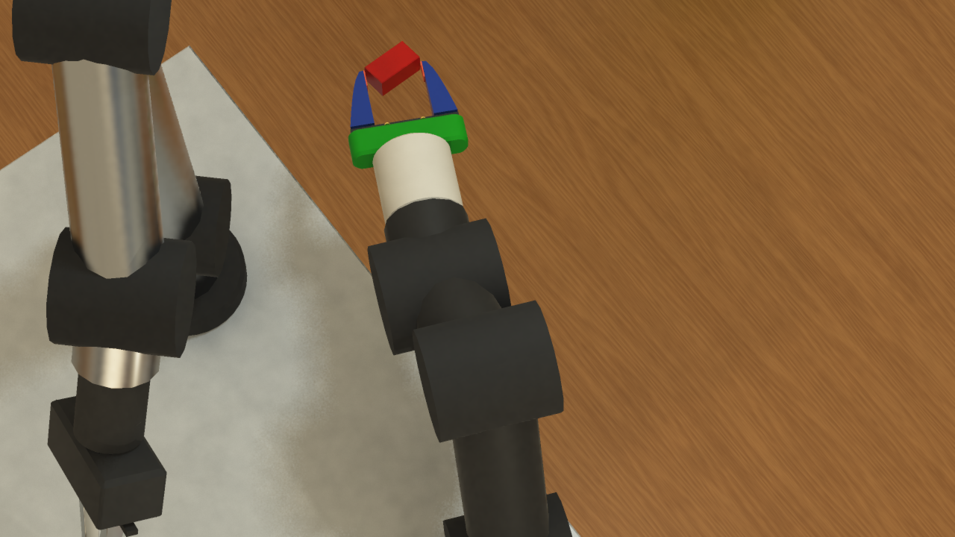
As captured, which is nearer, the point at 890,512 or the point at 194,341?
the point at 194,341

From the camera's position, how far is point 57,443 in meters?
2.063

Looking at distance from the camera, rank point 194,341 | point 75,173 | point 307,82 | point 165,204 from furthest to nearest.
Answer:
point 307,82 → point 194,341 → point 165,204 → point 75,173

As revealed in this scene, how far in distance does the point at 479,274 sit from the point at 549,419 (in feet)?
3.902

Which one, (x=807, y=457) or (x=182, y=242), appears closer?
(x=182, y=242)

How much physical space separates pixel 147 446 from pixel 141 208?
241mm

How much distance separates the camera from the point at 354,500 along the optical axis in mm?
2397

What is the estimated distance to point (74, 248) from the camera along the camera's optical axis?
1911 millimetres

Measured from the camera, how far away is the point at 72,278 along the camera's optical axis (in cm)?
190.3

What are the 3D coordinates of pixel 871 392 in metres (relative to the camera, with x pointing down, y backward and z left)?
(0.170, -3.322, -0.540)

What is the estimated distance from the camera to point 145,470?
78.93 inches

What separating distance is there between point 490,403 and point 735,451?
1.287 m

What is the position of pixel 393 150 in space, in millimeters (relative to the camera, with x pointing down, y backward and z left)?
(-108, -2220, 77)

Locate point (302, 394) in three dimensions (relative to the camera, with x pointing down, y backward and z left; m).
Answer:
(0.126, -2.436, 0.176)

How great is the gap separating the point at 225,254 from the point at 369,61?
45.71 inches

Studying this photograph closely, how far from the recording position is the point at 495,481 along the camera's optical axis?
2.143 metres

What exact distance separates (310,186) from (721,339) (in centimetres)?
61.6

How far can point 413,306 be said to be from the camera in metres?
2.128

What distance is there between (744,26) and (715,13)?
4.6 cm

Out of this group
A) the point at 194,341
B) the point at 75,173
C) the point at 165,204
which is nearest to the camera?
the point at 75,173

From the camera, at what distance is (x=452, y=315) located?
2099 millimetres

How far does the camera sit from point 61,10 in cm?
179.9
